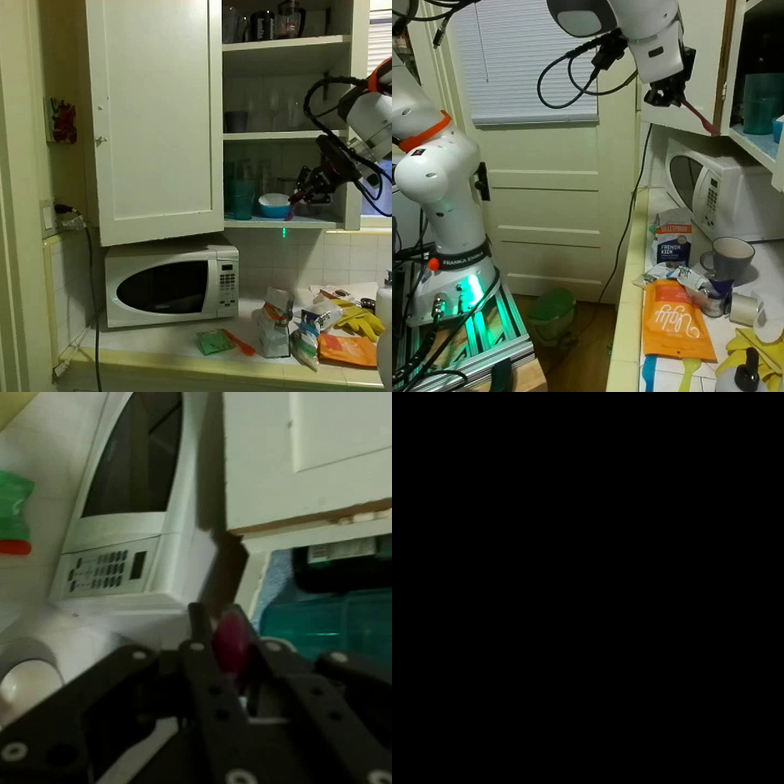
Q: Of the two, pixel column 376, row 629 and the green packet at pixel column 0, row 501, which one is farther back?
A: The green packet at pixel column 0, row 501
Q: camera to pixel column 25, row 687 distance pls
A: Approximately 507 millimeters
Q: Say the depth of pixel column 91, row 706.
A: Approximately 95 millimeters
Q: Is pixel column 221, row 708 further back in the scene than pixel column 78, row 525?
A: No
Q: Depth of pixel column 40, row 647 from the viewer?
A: Approximately 592 millimeters
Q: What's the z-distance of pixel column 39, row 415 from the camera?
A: Approximately 623 millimeters
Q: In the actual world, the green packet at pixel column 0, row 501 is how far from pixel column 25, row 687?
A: Approximately 261 millimeters
